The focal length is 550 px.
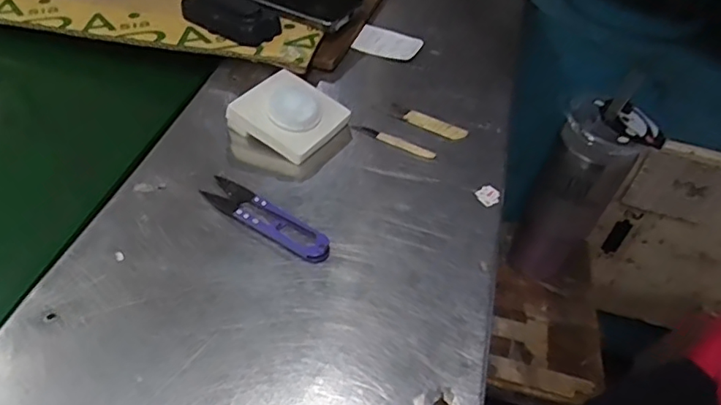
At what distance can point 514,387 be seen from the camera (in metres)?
0.64

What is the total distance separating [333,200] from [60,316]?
0.21 meters

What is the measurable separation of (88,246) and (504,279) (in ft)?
1.75

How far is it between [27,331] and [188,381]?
108 mm

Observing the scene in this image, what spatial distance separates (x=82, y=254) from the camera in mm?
388

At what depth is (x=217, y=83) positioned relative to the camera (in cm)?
54.3

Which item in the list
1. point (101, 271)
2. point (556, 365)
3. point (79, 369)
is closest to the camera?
point (79, 369)

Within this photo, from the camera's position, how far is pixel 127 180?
1.446 feet

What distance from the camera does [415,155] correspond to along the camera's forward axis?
19.22 inches

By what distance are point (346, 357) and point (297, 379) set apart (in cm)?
3.4

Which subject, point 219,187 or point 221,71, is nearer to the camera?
point 219,187

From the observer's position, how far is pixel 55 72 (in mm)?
533

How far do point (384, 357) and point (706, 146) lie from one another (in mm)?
615

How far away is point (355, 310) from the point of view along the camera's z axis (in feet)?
1.22

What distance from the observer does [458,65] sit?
0.60 m

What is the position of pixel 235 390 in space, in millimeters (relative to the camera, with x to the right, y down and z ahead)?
(-74, 111, 326)

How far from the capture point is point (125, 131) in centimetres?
50.7

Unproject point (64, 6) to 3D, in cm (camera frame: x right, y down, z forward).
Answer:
(-31.6, -20.9, 58.9)

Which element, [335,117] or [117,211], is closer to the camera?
[117,211]

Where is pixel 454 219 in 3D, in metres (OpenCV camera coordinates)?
(0.075, 0.014, 0.440)

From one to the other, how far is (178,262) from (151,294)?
0.097ft

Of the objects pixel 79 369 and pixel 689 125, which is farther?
pixel 689 125

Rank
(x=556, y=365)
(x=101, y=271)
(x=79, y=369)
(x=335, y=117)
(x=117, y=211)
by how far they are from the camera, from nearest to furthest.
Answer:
1. (x=79, y=369)
2. (x=101, y=271)
3. (x=117, y=211)
4. (x=335, y=117)
5. (x=556, y=365)
